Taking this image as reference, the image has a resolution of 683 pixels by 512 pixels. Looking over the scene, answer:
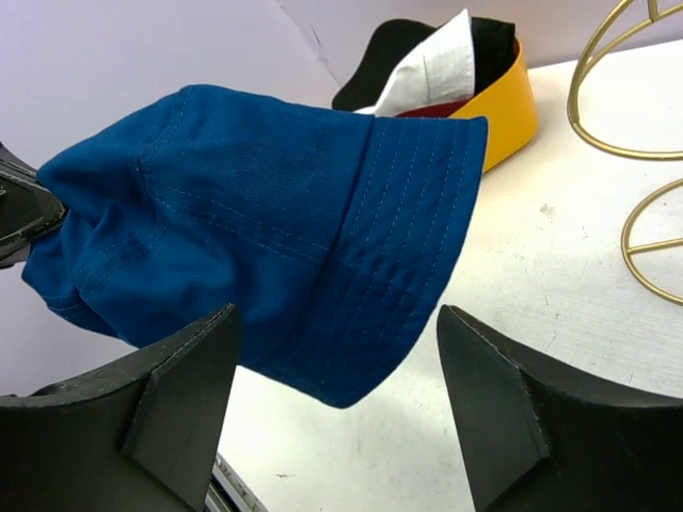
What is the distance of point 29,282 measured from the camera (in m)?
0.20

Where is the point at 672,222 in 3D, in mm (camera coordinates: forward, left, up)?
(380, -305, 30)

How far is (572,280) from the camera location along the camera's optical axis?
407 mm

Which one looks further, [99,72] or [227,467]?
[99,72]

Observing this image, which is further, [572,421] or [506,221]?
[506,221]

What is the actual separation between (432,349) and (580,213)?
213 mm

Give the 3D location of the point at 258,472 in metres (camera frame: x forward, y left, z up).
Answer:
(0.511, 0.099, -0.266)

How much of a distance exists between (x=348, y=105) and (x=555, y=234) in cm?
35.6

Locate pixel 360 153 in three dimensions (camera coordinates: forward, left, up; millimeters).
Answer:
(164, -8, 40)

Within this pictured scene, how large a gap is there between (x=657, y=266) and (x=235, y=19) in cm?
73.9

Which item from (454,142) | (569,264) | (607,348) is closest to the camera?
(454,142)

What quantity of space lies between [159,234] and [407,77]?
0.39 metres

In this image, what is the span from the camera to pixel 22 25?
0.56 metres

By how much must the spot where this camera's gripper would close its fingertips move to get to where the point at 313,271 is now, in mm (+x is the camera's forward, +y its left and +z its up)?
(15, 7, 12)

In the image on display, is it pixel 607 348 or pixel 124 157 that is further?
pixel 607 348

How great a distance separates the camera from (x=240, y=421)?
1.901 feet

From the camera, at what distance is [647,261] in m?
0.38

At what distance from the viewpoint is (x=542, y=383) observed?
3.01 inches

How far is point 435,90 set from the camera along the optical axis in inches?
18.86

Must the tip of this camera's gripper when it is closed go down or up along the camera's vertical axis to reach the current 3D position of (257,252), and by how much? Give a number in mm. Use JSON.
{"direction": "up", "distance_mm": 20}

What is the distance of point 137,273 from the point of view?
176 mm

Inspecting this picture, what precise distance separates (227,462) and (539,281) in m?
0.45

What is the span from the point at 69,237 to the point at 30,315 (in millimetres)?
542

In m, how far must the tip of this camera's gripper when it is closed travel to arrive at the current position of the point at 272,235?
0.04

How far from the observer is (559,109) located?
54.5 centimetres

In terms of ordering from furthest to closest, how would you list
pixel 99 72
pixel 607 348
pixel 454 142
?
pixel 99 72
pixel 607 348
pixel 454 142

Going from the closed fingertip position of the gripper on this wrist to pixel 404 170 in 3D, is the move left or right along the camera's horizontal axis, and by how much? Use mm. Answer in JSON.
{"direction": "right", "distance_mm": 28}
